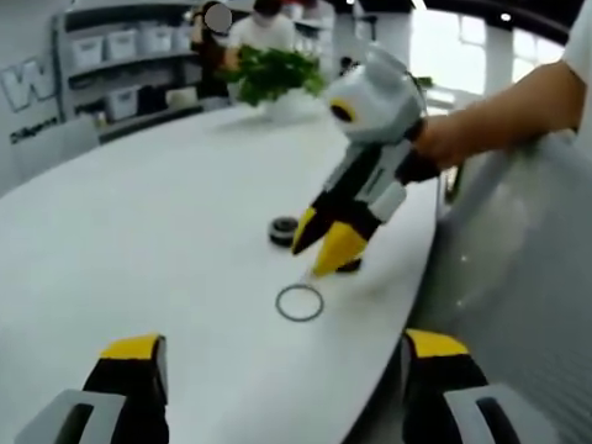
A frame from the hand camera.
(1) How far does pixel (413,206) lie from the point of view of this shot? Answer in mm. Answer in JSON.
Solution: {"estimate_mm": 390}
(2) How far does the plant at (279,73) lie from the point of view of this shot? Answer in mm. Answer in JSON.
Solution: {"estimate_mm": 784}
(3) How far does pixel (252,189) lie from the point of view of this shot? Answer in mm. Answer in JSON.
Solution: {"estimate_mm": 444}
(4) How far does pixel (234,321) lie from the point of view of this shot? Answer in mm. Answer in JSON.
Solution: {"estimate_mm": 219}
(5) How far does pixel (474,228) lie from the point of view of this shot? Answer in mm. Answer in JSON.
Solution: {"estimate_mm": 283}
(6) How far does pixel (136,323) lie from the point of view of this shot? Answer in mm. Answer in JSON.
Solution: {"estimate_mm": 204}
